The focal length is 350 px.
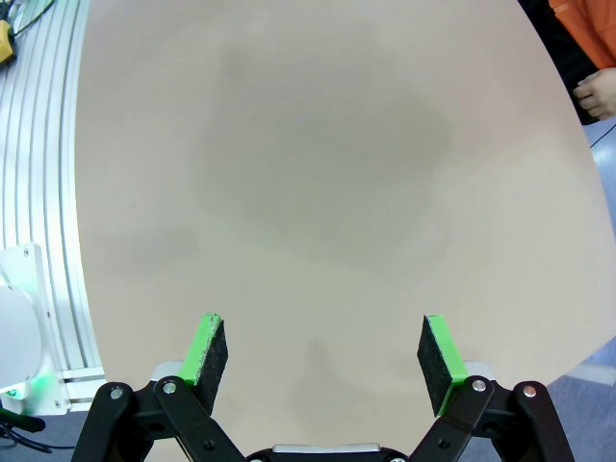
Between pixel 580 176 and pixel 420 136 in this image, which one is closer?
pixel 420 136

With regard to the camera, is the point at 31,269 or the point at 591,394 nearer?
the point at 31,269

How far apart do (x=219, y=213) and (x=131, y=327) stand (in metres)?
0.123

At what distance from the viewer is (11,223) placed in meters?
0.380

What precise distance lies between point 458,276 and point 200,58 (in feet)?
1.063

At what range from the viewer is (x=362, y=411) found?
27.2 centimetres

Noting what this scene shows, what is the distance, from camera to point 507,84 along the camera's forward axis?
1.140 ft

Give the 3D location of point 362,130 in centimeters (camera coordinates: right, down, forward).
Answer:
(4.9, -10.0, 30.9)

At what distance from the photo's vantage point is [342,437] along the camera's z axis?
0.874 feet

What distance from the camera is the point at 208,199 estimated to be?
0.281 metres

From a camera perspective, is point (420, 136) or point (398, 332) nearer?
point (398, 332)

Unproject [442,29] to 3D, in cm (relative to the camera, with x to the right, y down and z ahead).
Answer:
(16.1, -25.4, 34.7)

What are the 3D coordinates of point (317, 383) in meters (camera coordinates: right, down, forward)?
(0.007, 0.119, 0.271)

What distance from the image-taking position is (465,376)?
3.70 inches

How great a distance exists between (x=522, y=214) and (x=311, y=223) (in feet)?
0.743

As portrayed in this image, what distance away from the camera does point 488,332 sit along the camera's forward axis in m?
0.297

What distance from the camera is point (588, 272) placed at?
32.6 centimetres

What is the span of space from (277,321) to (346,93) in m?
0.218

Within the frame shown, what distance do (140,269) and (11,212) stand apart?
334 mm

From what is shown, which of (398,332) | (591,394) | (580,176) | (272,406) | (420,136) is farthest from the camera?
(591,394)

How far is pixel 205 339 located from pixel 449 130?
0.310 m

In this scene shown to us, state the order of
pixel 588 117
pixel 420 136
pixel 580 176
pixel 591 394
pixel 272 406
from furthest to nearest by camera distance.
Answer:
pixel 591 394 → pixel 588 117 → pixel 580 176 → pixel 420 136 → pixel 272 406

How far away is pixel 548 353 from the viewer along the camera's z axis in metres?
0.304
